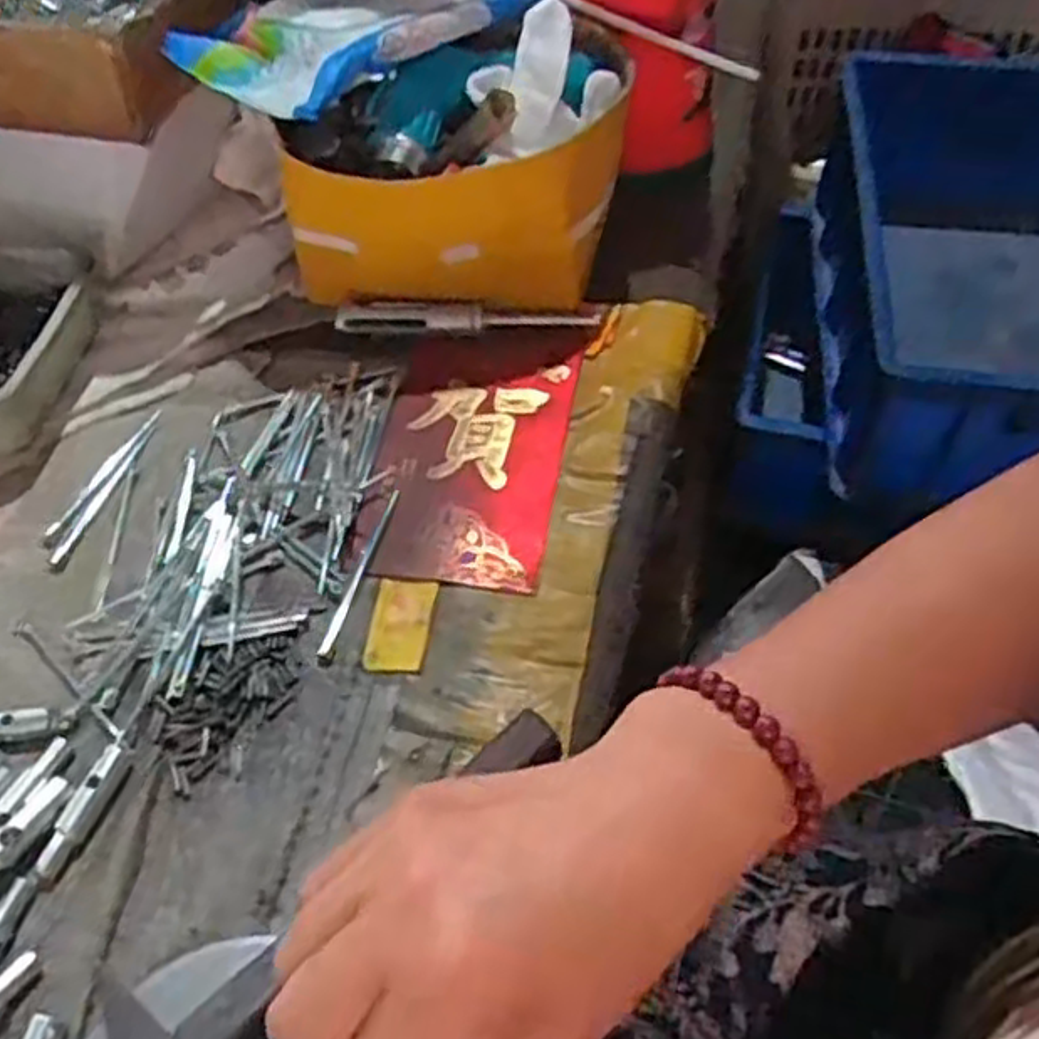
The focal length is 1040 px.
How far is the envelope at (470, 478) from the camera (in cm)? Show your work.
Edge pixels: (492, 332), (443, 585)
True size ≈ 12.1 cm
Size in the image = sqrt((492 - 443)^2 + (585 - 332)^2) = 258 px
Depth = focal length * true size / size in the image = 1040 * 12.1 / 258 = 48.8 cm
